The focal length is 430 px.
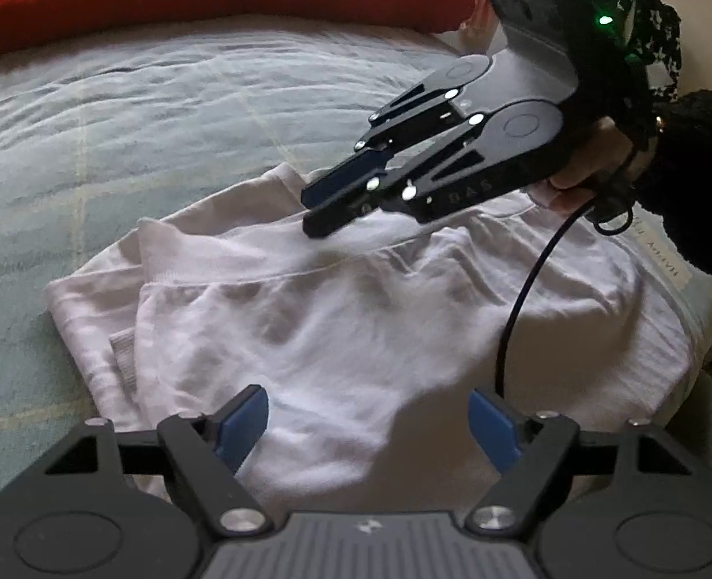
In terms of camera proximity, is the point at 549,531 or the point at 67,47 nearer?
the point at 549,531

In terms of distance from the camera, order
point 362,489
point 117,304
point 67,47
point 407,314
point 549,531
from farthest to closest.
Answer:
point 67,47 > point 407,314 > point 117,304 > point 362,489 > point 549,531

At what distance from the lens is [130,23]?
490 mm

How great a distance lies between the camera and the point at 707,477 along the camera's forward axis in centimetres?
5.5

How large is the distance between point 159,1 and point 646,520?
2.409 feet

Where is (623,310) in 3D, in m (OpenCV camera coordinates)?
(0.210, 0.017, 0.292)

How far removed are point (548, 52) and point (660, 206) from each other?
14.4 centimetres

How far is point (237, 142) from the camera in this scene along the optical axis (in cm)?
32.0

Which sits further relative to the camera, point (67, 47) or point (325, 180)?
point (67, 47)

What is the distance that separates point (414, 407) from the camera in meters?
0.18

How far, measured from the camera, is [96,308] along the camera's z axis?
179mm

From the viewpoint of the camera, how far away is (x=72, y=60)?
391 millimetres

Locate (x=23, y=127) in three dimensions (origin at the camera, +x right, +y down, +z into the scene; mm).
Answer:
(-304, -147, 282)

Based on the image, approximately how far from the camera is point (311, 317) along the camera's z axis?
216mm

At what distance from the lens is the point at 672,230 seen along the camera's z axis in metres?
0.24

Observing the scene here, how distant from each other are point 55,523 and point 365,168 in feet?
0.71

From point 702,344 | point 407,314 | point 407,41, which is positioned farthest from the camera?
point 407,41

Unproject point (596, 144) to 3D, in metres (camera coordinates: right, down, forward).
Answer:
(0.121, -0.074, 0.184)

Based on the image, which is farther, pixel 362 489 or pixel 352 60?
pixel 352 60

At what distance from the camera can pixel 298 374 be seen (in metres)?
0.19

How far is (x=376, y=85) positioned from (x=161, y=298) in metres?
0.41

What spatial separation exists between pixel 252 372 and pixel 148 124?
257 mm
